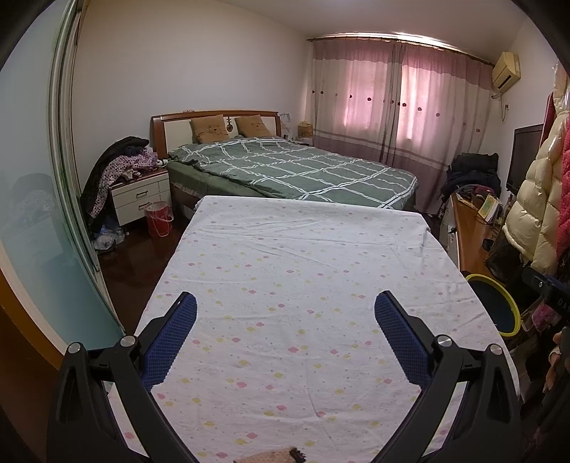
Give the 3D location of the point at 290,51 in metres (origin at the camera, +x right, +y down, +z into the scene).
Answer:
(0.126, -2.952, 2.619)

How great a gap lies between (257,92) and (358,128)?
5.237 feet

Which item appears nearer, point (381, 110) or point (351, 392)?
point (351, 392)

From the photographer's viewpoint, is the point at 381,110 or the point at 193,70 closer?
the point at 193,70

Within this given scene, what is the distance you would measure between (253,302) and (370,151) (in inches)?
127.23

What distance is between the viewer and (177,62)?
161.1cm

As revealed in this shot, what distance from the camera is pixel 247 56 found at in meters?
2.196

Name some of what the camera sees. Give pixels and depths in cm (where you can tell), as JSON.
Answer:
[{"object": "small brown scrap", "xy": [281, 456]}, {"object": "white dotted-sheet table", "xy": [285, 256], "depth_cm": 39.9}]

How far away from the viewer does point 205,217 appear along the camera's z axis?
49.1 cm

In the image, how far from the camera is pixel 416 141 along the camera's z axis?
244.4 centimetres

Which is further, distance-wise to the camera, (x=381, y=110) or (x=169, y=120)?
(x=381, y=110)

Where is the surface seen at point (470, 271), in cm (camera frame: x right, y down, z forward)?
(78.3, 15.4, 65.8)

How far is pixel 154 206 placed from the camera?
172.6cm

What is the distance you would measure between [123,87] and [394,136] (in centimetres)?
339.0

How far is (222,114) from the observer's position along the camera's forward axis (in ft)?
7.586

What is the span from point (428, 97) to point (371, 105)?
2.963 feet

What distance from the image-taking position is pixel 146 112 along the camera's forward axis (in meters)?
1.658

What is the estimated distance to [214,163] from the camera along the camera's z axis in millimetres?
1693
